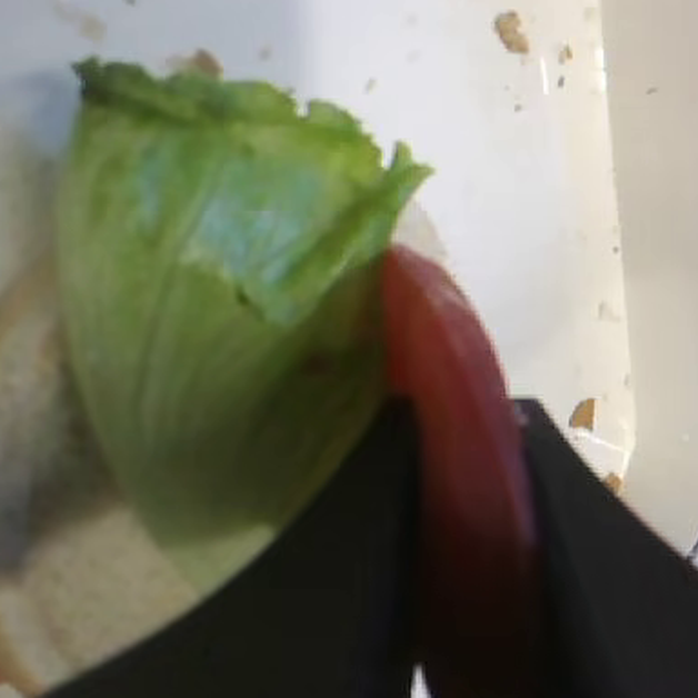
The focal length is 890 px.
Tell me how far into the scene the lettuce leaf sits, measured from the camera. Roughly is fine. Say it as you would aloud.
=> Eleven centimetres
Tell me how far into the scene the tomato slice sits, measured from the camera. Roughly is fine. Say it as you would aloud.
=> Nine centimetres
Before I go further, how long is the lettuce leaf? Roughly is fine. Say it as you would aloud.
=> Six centimetres
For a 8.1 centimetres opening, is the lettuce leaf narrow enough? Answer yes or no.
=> Yes
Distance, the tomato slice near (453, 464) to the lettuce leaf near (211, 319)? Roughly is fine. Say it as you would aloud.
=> Four centimetres
